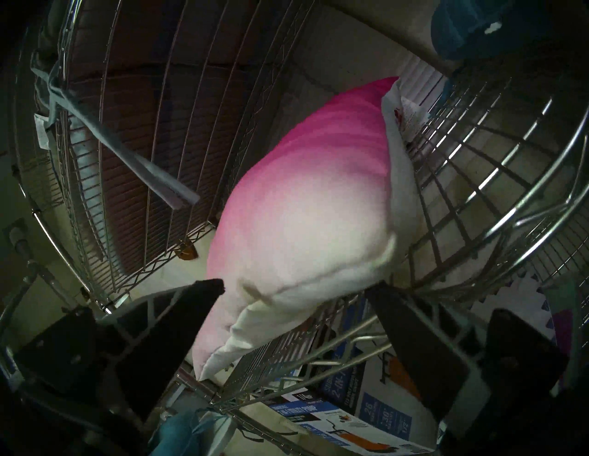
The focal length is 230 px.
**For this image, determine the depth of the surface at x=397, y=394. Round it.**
35 cm

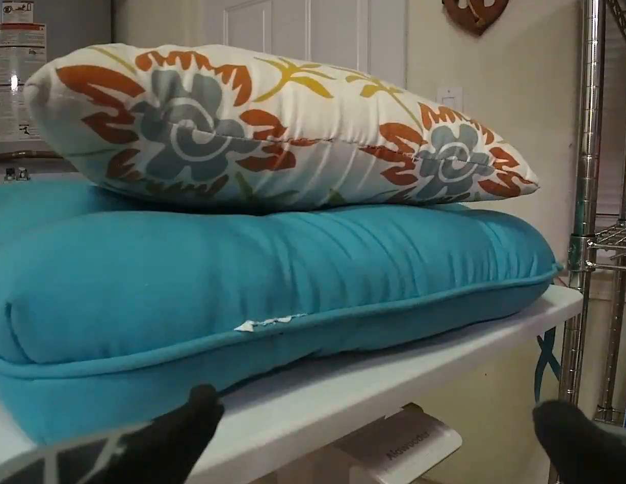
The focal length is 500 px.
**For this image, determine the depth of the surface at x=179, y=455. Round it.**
9 cm

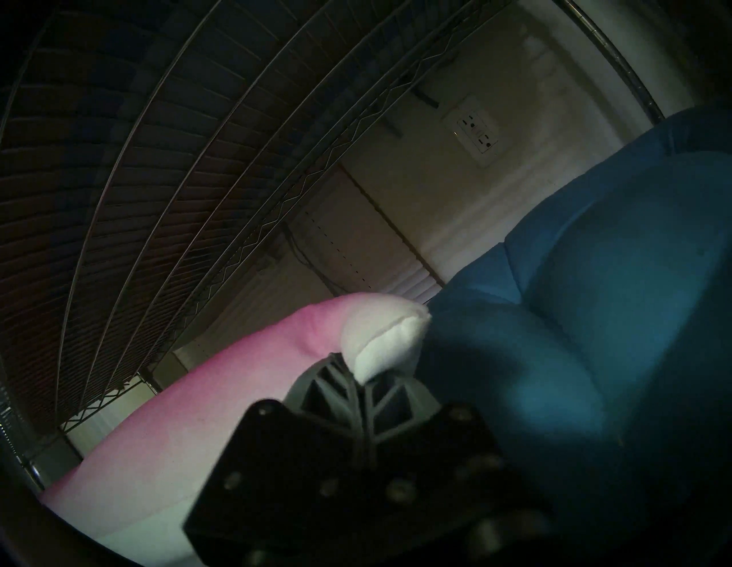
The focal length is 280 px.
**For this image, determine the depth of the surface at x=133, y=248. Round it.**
27 cm

